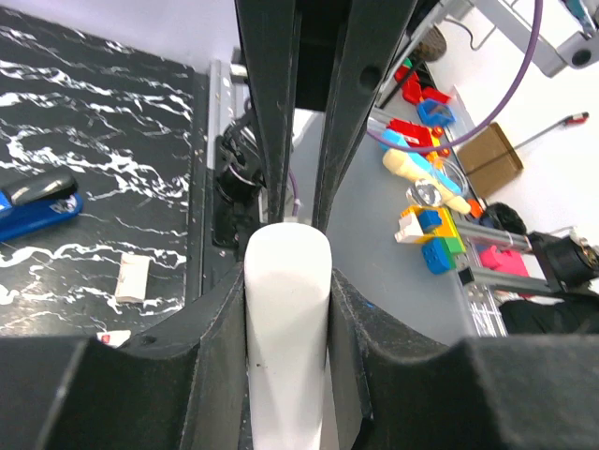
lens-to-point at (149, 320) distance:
41.4 centimetres
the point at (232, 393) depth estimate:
10.4 centimetres
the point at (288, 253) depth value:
11.2 centimetres
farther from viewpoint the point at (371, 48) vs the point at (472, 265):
the point at (472, 265)
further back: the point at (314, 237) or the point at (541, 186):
the point at (541, 186)
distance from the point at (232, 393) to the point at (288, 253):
4.3 centimetres
